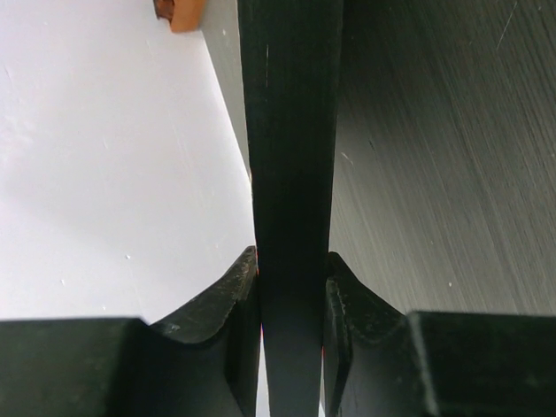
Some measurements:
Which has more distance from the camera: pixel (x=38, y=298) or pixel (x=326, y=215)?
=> I think pixel (x=38, y=298).
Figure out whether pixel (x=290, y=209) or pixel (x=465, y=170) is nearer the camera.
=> Pixel (x=290, y=209) is closer to the camera.
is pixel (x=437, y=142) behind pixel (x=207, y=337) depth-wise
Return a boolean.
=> true
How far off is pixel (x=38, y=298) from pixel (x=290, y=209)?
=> Estimated: 639mm.
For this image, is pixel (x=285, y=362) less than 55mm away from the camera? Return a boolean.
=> false
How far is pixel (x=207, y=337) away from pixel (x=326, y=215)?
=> That's roughly 48mm.
